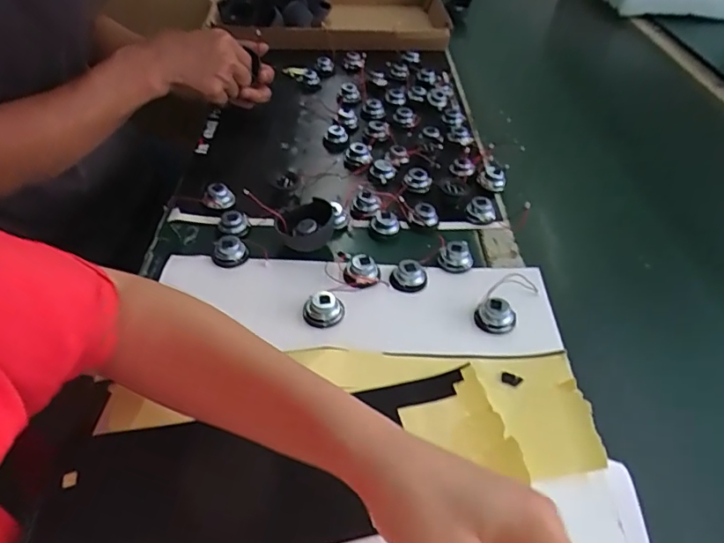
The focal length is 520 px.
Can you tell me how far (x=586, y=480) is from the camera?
363 millimetres

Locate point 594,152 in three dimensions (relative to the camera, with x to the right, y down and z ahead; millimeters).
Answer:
(401, -205, 901)

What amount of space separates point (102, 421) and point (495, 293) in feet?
1.13

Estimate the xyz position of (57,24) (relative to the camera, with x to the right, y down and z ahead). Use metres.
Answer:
(-0.355, -0.288, 0.607)

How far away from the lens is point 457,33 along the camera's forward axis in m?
1.28

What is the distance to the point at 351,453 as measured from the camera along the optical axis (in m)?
0.26

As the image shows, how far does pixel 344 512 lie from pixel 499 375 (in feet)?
0.54

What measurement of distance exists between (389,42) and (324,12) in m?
0.20

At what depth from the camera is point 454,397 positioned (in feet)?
1.34

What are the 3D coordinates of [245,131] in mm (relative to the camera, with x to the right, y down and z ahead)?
(-171, -205, 764)

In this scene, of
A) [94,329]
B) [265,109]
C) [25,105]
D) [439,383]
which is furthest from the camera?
[265,109]

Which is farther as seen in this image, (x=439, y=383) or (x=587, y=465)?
(x=439, y=383)

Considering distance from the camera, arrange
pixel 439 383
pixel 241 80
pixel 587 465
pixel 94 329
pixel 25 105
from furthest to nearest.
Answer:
pixel 241 80 > pixel 25 105 > pixel 439 383 > pixel 587 465 > pixel 94 329

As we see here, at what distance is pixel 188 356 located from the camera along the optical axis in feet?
1.04

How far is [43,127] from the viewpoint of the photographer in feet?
1.76

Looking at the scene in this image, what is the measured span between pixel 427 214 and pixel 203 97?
31.3 centimetres

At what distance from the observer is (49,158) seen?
0.55 m

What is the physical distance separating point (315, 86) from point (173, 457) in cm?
63.5

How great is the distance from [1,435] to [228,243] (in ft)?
0.89

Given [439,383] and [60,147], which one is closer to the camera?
[439,383]

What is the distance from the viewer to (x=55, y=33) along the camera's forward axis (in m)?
0.61

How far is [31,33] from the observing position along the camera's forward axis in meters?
0.58

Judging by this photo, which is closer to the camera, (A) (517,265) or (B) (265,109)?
(A) (517,265)
